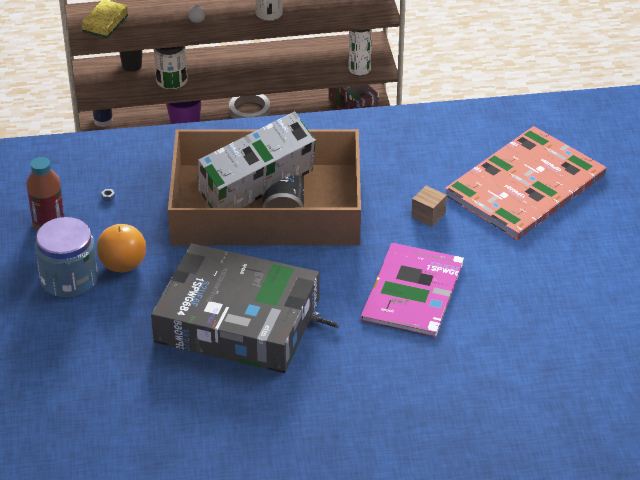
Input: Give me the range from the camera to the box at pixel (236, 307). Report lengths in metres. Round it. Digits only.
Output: 2.5
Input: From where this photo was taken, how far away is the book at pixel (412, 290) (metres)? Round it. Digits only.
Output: 2.6
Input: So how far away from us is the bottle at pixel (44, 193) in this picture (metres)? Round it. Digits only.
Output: 2.7
